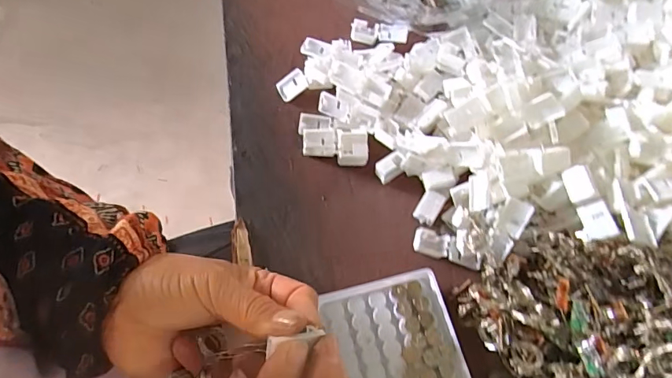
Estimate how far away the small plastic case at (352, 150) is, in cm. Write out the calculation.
Opposite edges: (352, 129), (352, 166)
True span ≈ 3.2 cm
Apparent span = 166 − 129 = 37 px
Focal length ≈ 440 px
Depth = focal length × true span / apparent span = 440 × 3.2 / 37 = 38.1 cm
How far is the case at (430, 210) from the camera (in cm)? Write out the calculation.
Opposite edges: (439, 191), (420, 223)
True span ≈ 3.1 cm
Apparent span = √((439 − 420)² + (223 − 191)²) = 37 px
Depth = focal length × true span / apparent span = 440 × 3.1 / 37 = 36.9 cm
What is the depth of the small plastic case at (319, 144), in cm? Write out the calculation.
Opposite edges: (302, 142), (337, 142)
True span ≈ 3.0 cm
Apparent span = 337 − 302 = 35 px
Depth = focal length × true span / apparent span = 440 × 3.0 / 35 = 37.7 cm
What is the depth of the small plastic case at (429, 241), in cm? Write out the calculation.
Opposite edges: (413, 238), (447, 249)
True span ≈ 2.9 cm
Apparent span = √((447 − 413)² + (249 − 238)²) = 36 px
Depth = focal length × true span / apparent span = 440 × 2.9 / 36 = 35.4 cm
